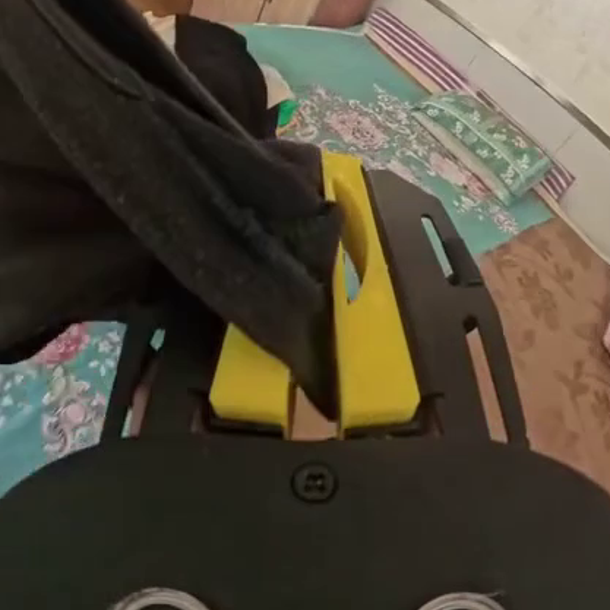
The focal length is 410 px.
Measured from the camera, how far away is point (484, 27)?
1151 millimetres

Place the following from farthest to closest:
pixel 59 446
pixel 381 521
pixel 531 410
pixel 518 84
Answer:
pixel 518 84, pixel 531 410, pixel 59 446, pixel 381 521

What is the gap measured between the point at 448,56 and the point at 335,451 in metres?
1.678

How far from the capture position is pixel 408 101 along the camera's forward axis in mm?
1316

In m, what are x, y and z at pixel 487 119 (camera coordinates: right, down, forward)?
(0.640, -0.598, 1.216)

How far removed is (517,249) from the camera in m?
1.116

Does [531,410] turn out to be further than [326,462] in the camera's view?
Yes

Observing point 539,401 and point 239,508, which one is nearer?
point 239,508

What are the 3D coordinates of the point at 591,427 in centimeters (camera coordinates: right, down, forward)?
(66.8, 34.7, 86.0)

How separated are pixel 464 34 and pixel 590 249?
0.936m

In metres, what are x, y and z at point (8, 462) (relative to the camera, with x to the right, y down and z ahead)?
(-0.372, 0.236, 0.454)

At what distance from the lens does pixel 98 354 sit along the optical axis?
55.4 centimetres

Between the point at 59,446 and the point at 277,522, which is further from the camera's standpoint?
the point at 59,446

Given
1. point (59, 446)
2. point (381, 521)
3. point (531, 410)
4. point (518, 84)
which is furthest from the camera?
point (518, 84)

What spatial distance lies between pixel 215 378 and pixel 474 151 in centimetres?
133.6

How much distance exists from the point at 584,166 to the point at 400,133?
68.1 cm

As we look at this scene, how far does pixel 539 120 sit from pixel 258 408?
60.52 inches

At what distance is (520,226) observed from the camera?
1176mm

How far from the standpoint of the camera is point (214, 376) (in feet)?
0.238

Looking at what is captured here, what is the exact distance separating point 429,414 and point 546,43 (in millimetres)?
1511

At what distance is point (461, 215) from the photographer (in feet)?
3.524

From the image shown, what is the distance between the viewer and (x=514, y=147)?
116.7cm

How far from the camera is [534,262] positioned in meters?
1.113
